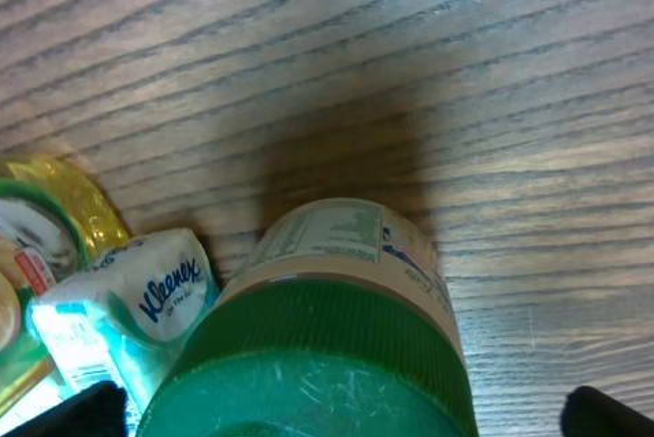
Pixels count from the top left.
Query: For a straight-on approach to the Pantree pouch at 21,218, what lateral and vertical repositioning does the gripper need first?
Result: 9.3 cm left, 2.7 cm up
